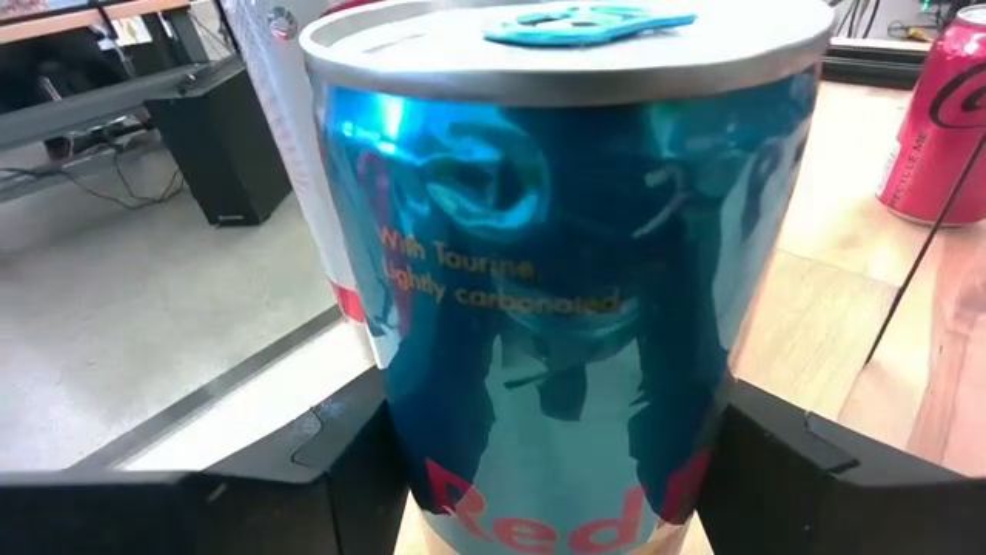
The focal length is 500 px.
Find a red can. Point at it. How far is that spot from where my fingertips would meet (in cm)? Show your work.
Where the fingertips would meet: at (543, 369), depth ≈ 11.0 cm
Red can: at (943, 128), depth ≈ 29.6 cm
Forward = object depth - fingertip depth = 29.6 - 11.0 = 18.6 cm
Right of the fingertips ≈ 25.7 cm
Down from the fingertips ≈ -11.1 cm
Straight-line distance = sqrt(forward^2 + right^2 + down^2) = sqrt(18.6^2 + 25.7^2 + (-11.1)^2) = 33.6 cm
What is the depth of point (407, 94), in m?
0.05
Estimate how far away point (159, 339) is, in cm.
158.3
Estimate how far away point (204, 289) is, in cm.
177.5
